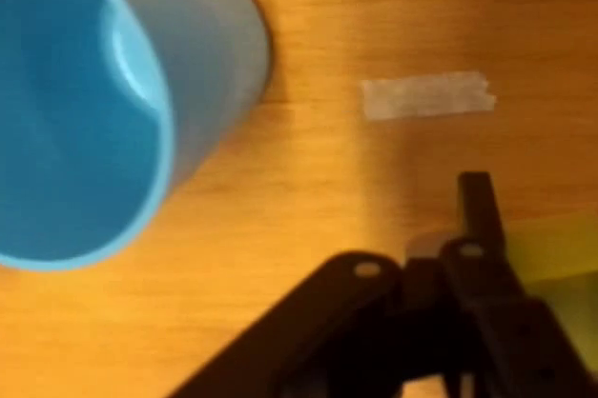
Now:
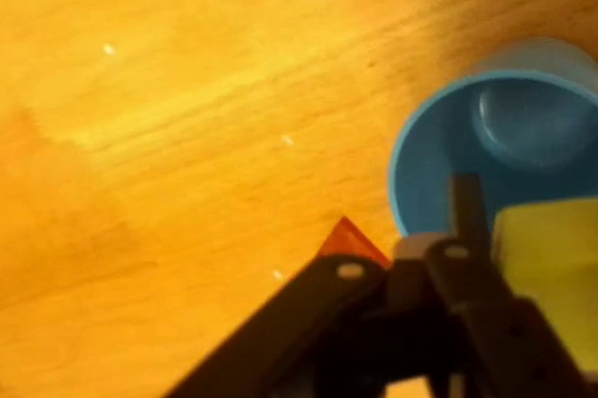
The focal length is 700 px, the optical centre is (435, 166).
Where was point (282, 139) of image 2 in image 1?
out of view
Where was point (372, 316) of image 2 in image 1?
on the gripper
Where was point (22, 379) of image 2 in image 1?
out of view
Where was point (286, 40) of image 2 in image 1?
out of view
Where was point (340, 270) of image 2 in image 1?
on the gripper
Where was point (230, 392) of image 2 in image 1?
on the gripper
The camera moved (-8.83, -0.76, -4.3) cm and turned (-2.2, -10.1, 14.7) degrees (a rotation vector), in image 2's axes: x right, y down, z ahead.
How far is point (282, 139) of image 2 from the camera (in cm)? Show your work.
In image 1: out of view, so can't triangulate
Depth by eye ~ 30.9 cm
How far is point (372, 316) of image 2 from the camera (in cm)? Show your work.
In image 1: it moves with the camera, so can't triangulate
Depth by eye ~ 11.4 cm
